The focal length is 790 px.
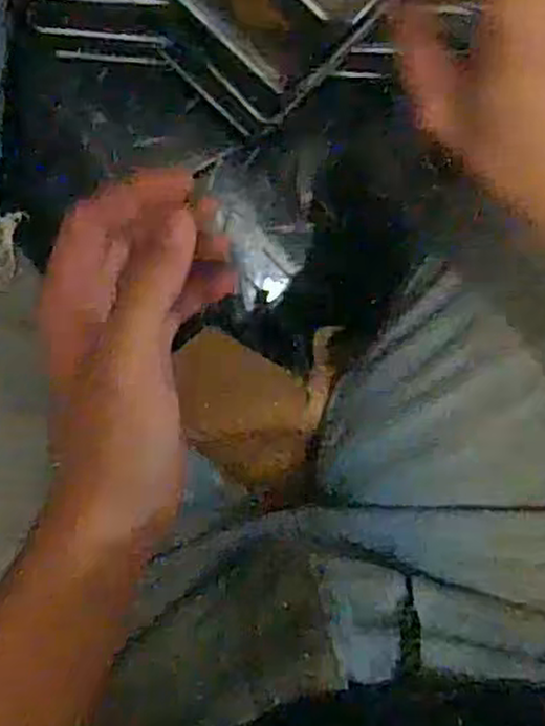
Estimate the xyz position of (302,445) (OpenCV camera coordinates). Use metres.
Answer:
(0.020, 0.053, 0.541)

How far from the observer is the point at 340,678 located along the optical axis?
1.320ft

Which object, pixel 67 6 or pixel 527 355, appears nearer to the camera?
pixel 527 355

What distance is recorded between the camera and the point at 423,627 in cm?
43.1

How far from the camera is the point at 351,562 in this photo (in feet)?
1.469

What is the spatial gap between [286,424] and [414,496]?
0.102 metres

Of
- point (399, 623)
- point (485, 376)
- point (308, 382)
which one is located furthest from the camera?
point (308, 382)

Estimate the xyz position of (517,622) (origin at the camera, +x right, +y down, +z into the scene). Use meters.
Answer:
(0.128, 0.133, 0.438)

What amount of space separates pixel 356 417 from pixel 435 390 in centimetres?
5.3

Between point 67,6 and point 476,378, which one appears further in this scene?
point 67,6

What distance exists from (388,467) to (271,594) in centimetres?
10.8

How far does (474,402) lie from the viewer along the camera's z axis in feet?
1.555

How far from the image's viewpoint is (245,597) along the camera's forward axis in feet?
1.433

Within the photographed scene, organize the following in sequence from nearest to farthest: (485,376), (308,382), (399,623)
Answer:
(399,623)
(485,376)
(308,382)

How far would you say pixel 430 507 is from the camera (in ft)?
1.577

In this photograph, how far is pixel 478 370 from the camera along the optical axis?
0.474m

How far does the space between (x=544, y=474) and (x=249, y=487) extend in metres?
0.184

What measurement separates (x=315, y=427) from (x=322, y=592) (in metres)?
0.137

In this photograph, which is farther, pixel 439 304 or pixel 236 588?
pixel 439 304

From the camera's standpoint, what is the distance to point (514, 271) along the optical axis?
0.466m

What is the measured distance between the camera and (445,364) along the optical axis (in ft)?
1.591

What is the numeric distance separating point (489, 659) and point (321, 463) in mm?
149

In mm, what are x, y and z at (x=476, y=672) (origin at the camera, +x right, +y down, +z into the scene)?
(102, 153, 424)
